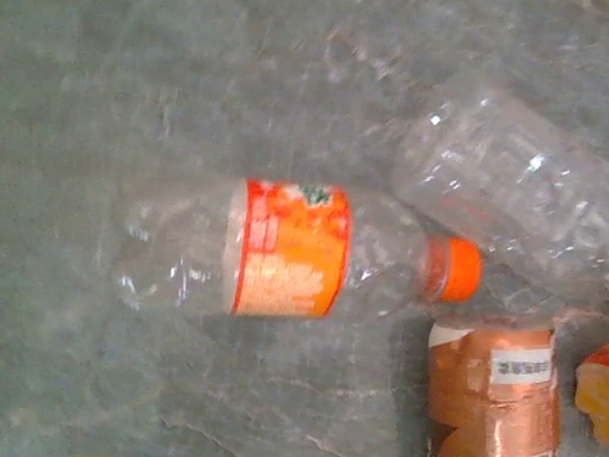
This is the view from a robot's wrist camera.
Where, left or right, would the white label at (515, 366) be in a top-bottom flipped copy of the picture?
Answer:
right
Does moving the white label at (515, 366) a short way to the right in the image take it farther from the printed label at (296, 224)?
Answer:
yes
